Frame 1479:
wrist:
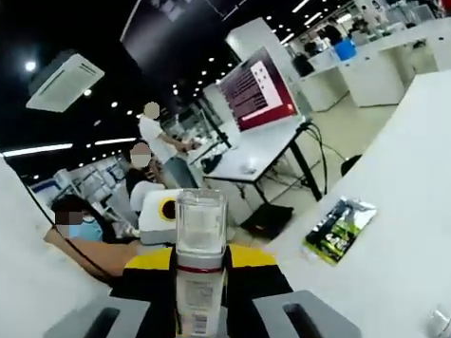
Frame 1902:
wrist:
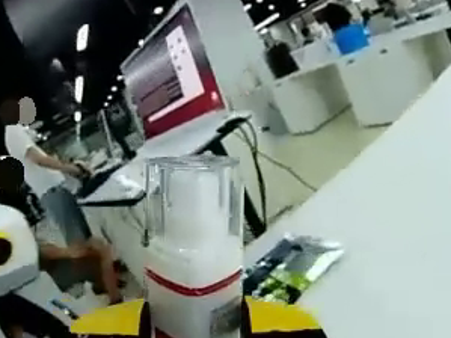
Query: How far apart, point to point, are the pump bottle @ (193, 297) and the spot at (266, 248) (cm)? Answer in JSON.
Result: {"result_cm": 39.5}
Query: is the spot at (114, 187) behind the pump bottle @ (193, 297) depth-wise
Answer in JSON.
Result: {"result": true}
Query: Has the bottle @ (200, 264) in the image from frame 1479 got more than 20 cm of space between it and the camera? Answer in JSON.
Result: {"result": false}
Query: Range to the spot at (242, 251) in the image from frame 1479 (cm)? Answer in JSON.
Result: {"result_cm": 10.2}
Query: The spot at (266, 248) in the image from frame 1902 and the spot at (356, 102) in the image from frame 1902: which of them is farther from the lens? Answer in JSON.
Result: {"result": "spot at (356, 102) in the image from frame 1902"}
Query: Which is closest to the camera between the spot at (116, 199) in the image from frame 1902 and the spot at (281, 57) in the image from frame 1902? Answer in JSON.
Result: {"result": "spot at (116, 199) in the image from frame 1902"}
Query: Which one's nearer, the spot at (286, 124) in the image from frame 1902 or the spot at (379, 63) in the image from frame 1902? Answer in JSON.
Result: {"result": "spot at (379, 63) in the image from frame 1902"}
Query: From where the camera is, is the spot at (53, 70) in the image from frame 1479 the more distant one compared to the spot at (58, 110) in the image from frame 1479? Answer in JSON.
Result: {"result": false}
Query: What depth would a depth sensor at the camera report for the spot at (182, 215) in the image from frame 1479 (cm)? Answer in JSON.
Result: {"result_cm": 9.5}
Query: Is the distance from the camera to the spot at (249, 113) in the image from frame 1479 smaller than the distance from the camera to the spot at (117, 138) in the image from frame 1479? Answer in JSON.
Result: {"result": true}
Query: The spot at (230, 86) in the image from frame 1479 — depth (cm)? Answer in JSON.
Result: {"result_cm": 73.1}
